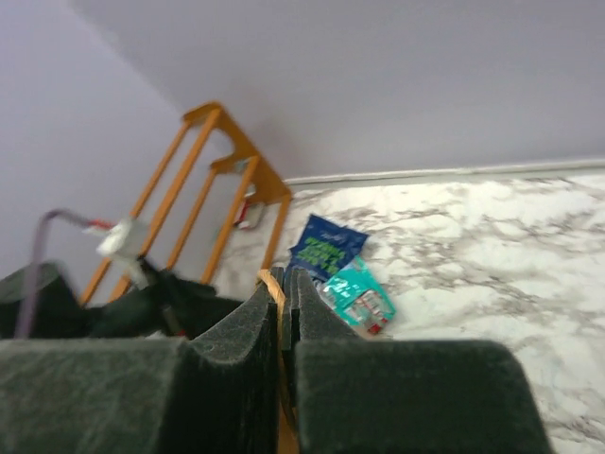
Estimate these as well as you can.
If I'm looking through this camera, how far away is point x=86, y=25 (centimeters)? 74.8 cm
Tell me: point x=206, y=209 or point x=290, y=83, which is nearer the camera? point x=290, y=83
Can you estimate how far point x=86, y=25 is from point x=20, y=224 (centimeters)? 42.1 cm
Tell me which of point x=508, y=301 and point x=24, y=302 is more distant from the lens. point x=508, y=301
What's the distance to point x=20, y=224 from the camera position (centimeters)? 67.3 cm
